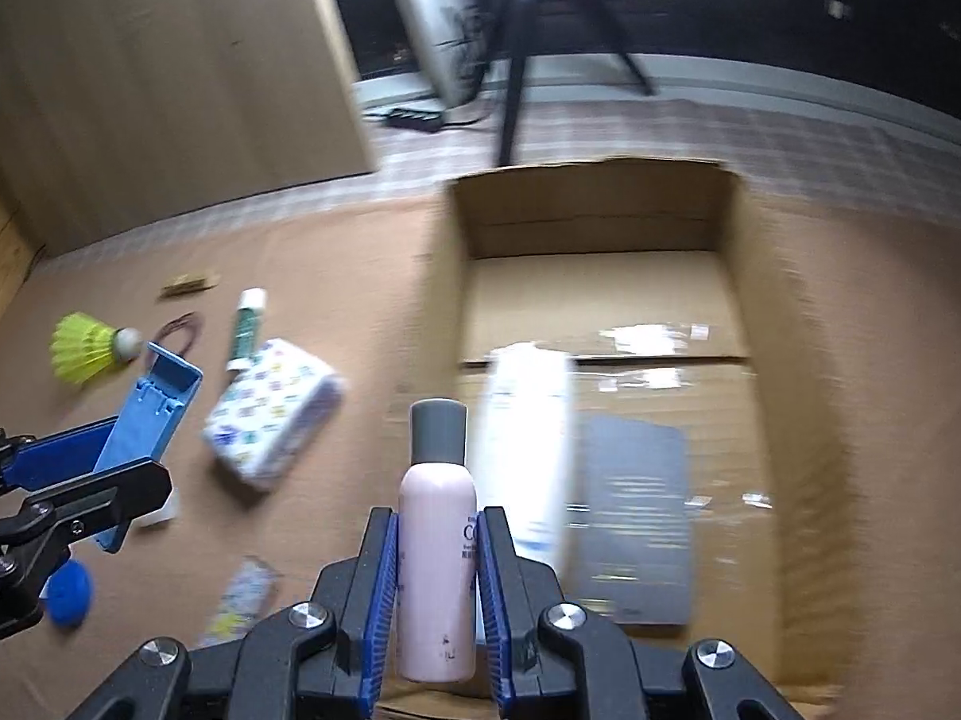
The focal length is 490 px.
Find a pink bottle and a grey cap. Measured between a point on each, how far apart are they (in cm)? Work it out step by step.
Pink bottle: pixel (439, 495), depth ~ 11.7 cm
Grey cap: pixel (439, 423), depth ~ 12.8 cm
Gap across the image ~ 1.7 cm
Depth gap = 12.8 - 11.7 = 1.1 cm
Straight-line distance = sqrt(gap across the image**2 + depth gap**2) = sqrt(1.7**2 + 1.1**2) = 2.0 cm
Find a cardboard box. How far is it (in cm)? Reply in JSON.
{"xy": [652, 269], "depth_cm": 25.9}
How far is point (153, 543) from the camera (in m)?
0.265
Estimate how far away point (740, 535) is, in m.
0.179
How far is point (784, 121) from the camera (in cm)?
31.1
